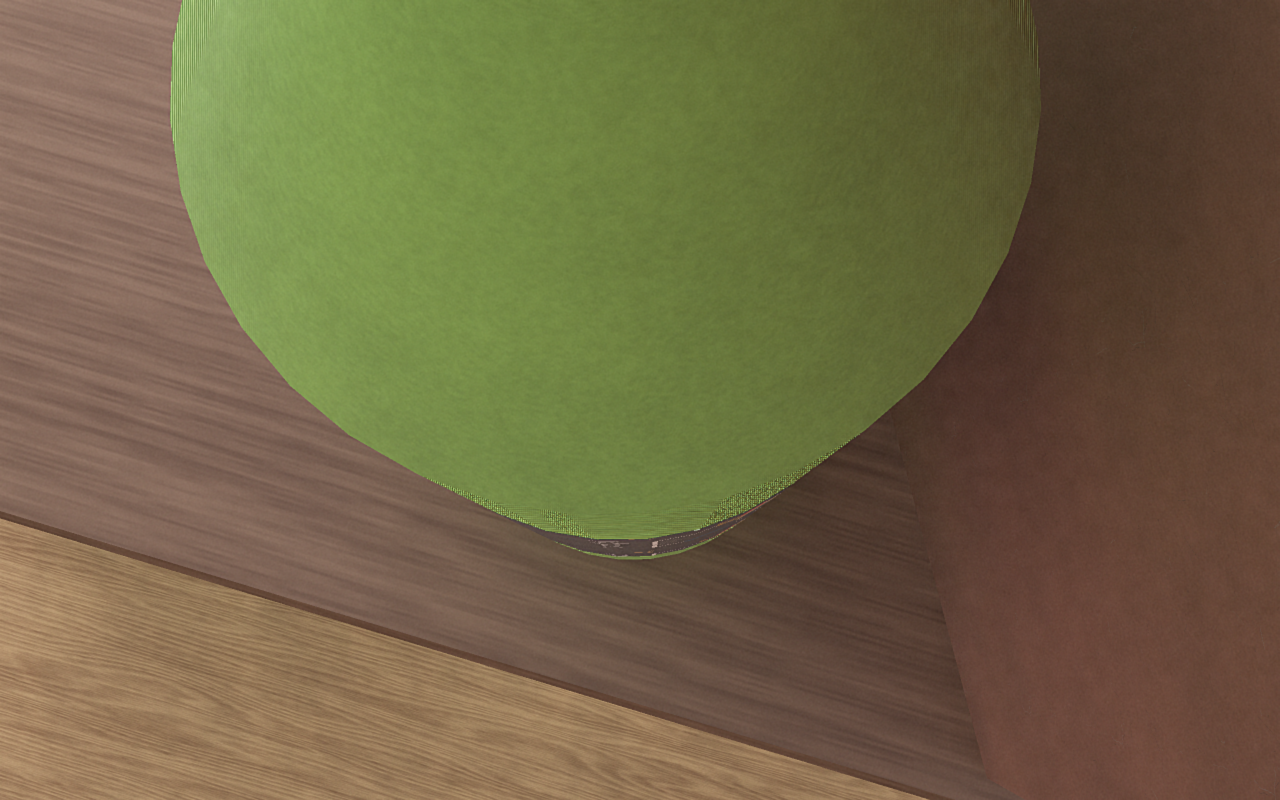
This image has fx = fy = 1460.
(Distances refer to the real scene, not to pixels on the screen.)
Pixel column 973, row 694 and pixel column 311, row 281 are 267 mm apart.
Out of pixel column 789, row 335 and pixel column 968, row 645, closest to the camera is pixel column 789, row 335.
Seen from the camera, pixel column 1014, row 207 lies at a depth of 143 mm.
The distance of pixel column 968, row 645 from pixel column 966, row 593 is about 18 mm.
